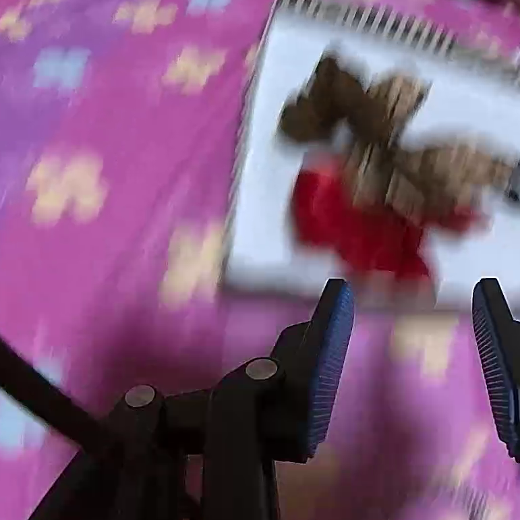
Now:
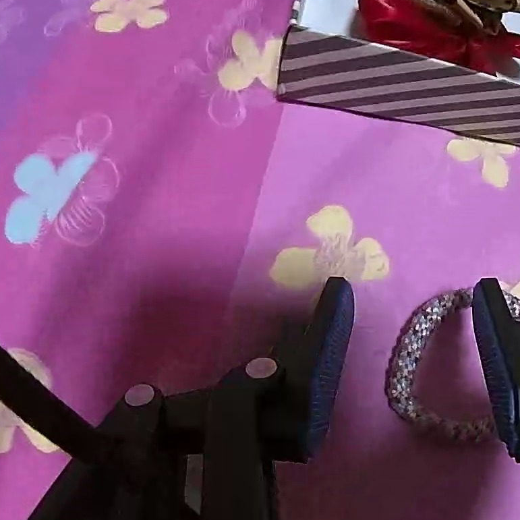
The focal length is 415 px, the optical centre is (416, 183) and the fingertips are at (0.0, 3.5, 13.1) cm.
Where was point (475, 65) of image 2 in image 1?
[415, 252]
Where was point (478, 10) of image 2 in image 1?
[421, 185]
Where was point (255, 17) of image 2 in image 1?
[189, 203]
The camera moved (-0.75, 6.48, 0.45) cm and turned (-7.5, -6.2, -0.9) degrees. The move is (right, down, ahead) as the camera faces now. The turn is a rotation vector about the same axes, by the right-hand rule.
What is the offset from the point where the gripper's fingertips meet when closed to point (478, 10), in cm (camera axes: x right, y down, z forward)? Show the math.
In image 1: (421, 185)
Lens distortion: too large to triangulate
Estimated depth ≈ 18.3 cm
Right of the camera ≈ 2.9 cm
Down from the camera ≈ -8.2 cm
Offset = (right, down, depth) − fingertips = (2.9, -8.2, 18.3) − (0.0, 3.5, 13.1) = (2.9, -11.7, 5.2) cm
If I closed now, would that point be between the fingertips? no
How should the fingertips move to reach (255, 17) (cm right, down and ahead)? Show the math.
In image 1: (189, 203)
Lens distortion: too large to triangulate
Estimated depth ≈ 17.1 cm
Right of the camera ≈ -7.5 cm
Down from the camera ≈ -7.7 cm
Offset = (right, down, depth) − fingertips = (-7.5, -7.7, 17.1) − (0.0, 3.5, 13.1) = (-7.5, -11.2, 4.0) cm
If I closed now, would that point be between the fingertips? no
